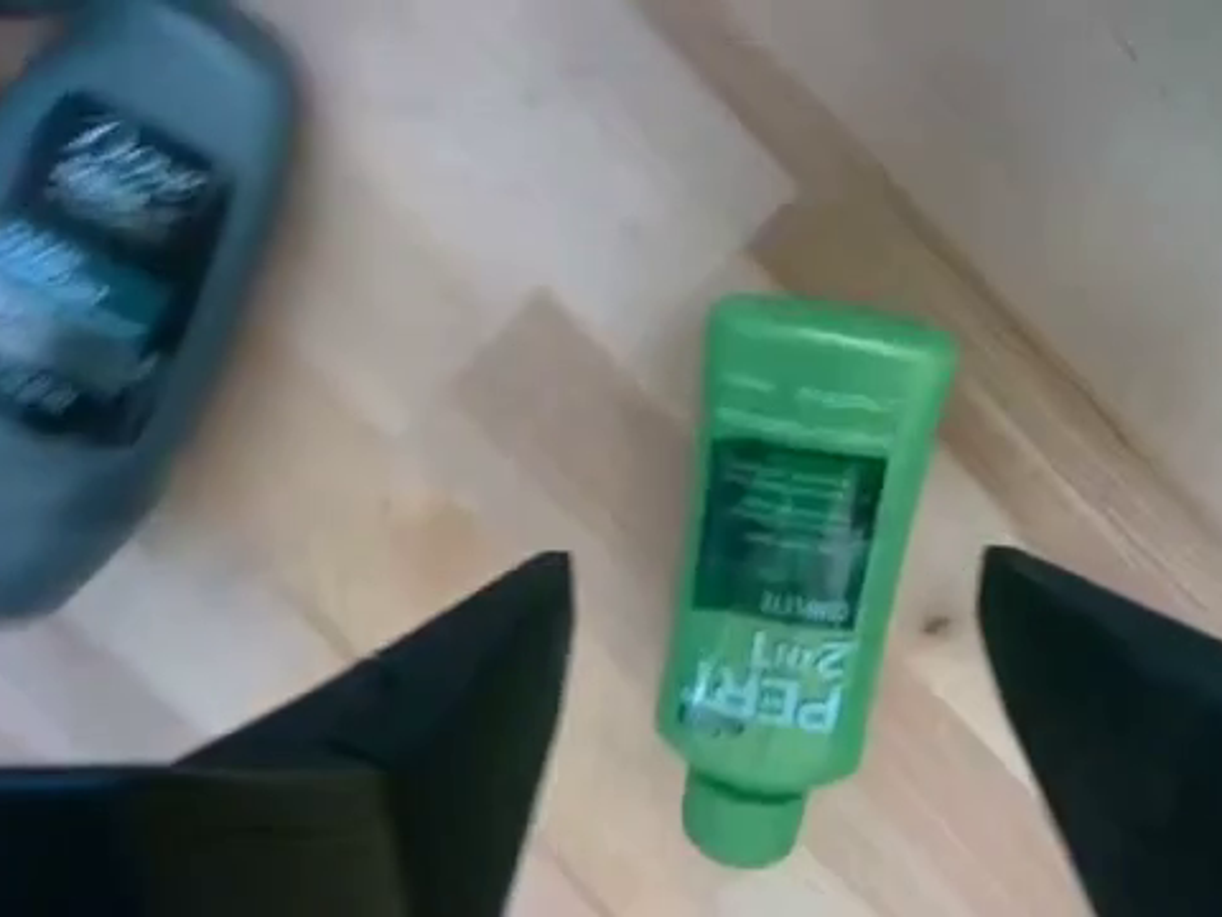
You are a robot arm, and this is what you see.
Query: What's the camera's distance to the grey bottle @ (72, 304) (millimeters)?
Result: approx. 126 mm
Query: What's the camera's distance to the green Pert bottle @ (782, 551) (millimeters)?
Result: approx. 112 mm
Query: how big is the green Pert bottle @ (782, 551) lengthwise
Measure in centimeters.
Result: approx. 8.6 cm
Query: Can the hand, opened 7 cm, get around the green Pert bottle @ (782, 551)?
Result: yes
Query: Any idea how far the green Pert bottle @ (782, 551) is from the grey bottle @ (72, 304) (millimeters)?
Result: approx. 114 mm
